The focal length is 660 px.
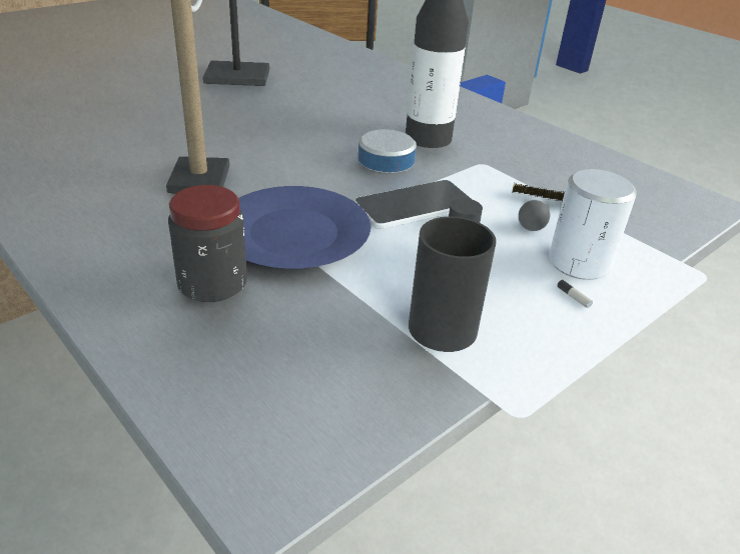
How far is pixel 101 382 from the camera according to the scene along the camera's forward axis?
604 millimetres

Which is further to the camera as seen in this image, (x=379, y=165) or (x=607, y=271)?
(x=379, y=165)

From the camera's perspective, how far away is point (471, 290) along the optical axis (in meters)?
0.618

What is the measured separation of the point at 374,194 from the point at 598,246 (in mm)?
301

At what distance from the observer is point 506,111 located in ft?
3.848

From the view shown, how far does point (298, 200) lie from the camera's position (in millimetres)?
864

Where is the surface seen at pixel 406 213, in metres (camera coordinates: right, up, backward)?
(0.047, 0.083, -0.855)

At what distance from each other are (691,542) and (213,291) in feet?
4.112

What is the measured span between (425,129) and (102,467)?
41.71 inches

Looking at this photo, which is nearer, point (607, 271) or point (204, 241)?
point (204, 241)

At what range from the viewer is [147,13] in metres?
1.531

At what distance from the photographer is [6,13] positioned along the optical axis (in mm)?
1471

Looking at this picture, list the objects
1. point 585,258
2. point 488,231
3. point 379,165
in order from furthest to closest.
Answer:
1. point 379,165
2. point 585,258
3. point 488,231

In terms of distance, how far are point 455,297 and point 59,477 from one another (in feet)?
3.979

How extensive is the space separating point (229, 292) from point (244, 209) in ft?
0.561

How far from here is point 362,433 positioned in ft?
1.878

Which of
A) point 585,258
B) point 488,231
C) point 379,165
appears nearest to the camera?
point 488,231

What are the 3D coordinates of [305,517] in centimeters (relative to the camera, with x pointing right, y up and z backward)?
(-4.9, -18.3, -50.4)

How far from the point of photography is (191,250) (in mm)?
656

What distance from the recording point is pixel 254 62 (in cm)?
126.1

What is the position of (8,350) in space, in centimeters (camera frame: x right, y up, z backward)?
(-96.7, -19.7, -176.2)

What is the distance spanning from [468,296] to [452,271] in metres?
0.035
